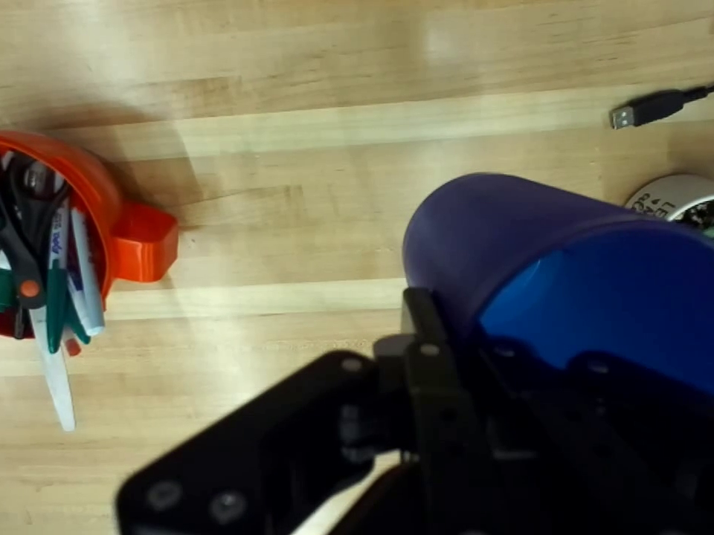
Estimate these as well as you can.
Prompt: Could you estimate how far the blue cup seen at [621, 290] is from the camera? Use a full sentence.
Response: Along the camera's viewing axis, the blue cup seen at [621, 290] is 19.8 centimeters out.

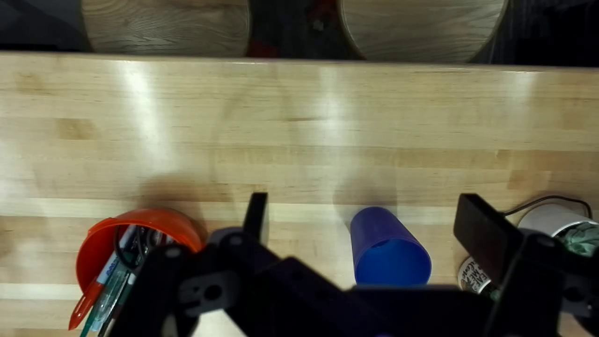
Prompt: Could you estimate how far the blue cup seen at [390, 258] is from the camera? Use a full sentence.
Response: Along the camera's viewing axis, the blue cup seen at [390, 258] is 44.6 centimeters out.

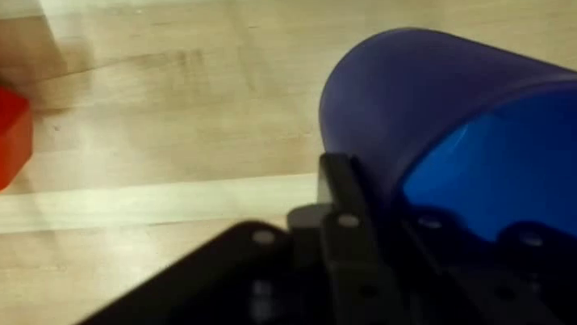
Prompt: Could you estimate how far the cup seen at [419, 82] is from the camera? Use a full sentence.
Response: Along the camera's viewing axis, the cup seen at [419, 82] is 16.5 centimeters out.

